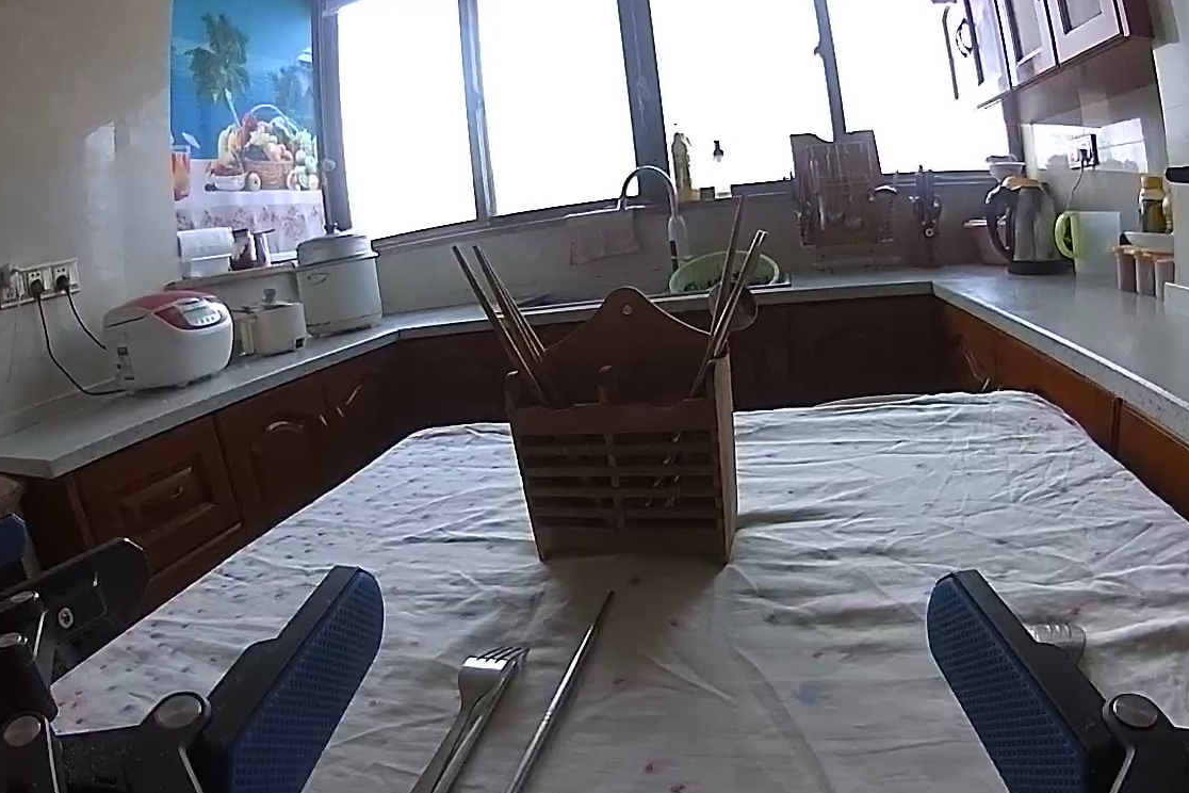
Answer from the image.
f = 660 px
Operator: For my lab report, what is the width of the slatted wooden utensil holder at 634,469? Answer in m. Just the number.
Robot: 0.152
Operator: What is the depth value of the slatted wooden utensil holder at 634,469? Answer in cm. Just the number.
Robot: 43.5
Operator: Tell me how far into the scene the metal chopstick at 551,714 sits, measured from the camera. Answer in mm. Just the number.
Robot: 292
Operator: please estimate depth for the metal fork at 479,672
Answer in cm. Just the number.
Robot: 32.0
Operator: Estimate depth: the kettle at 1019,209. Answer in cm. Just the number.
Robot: 141.5
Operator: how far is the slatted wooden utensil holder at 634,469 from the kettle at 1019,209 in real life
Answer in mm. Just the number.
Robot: 1434
